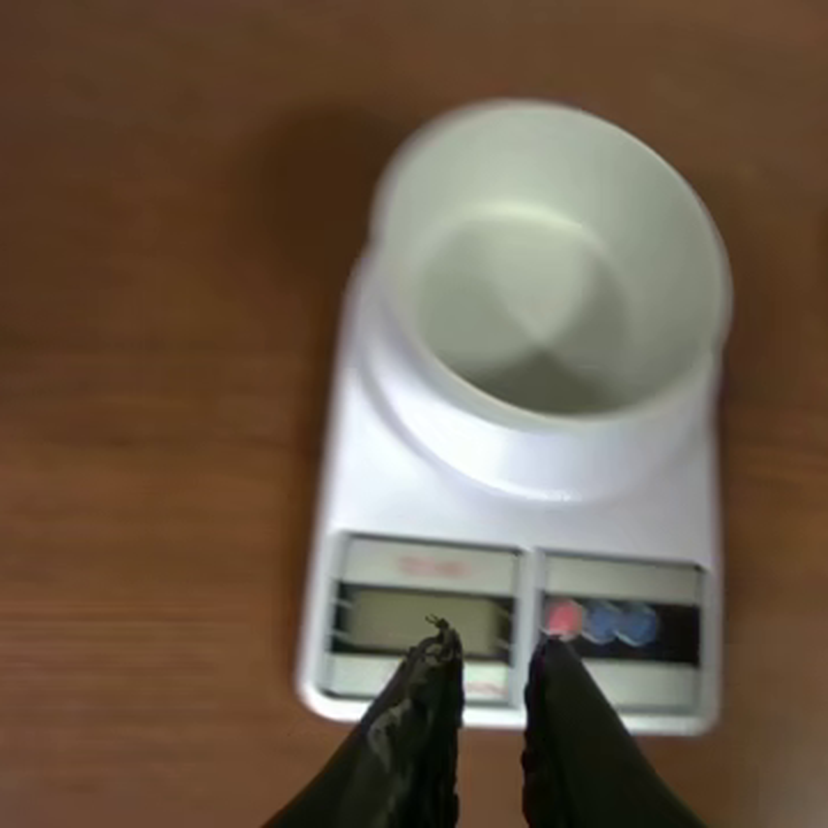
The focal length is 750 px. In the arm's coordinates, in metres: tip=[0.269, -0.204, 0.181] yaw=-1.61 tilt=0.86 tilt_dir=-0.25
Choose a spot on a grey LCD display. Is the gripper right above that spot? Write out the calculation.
Grey LCD display: pixel (387, 612)
Where the gripper would land: (377, 697)
Gap right in the image ~ 0.000 m
Gap up in the image ~ 0.027 m
Image right, in the arm's axes = (cos(yaw), sin(yaw)) = (cos(-1.61), sin(-1.61)) = (-0.039, -0.999)
Image up, in the arm's axes = (-sin(yaw), cos(yaw)) = (0.999, -0.039)
Move = gap right * image right + gap up * image up = 0.000 * (-0.039, -0.999) + 0.027 * (0.999, -0.039) = (0.027, -0.001) m
New position = tip + move = (0.269, -0.204) + (0.027, -0.001) = (0.296, -0.205) m
Distance to move = sqrt(0.027**2 + (-0.001)**2) = 0.027 m
Lined up (within 0.02 m)? 0.027 >= 0.02, so no
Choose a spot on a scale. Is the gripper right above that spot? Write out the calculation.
Scale: pixel (516, 520)
Where the gripper would land: (377, 697)
Gap right in the image ~ 0.045 m
Gap up in the image ~ 0.062 m
Image right, in the arm's axes = (cos(yaw), sin(yaw)) = (cos(-1.61), sin(-1.61)) = (-0.039, -0.999)
Image up, in the arm's axes = (-sin(yaw), cos(yaw)) = (0.999, -0.039)
Move = gap right * image right + gap up * image up = 0.045 * (-0.039, -0.999) + 0.062 * (0.999, -0.039) = (0.060, -0.047) m
New position = tip + move = (0.269, -0.204) + (0.060, -0.047) = (0.329, -0.251) m
Distance to move = sqrt(0.060**2 + (-0.047)**2) = 0.076 m
Lined up (within 0.02 m)? 0.076 >= 0.02, so no
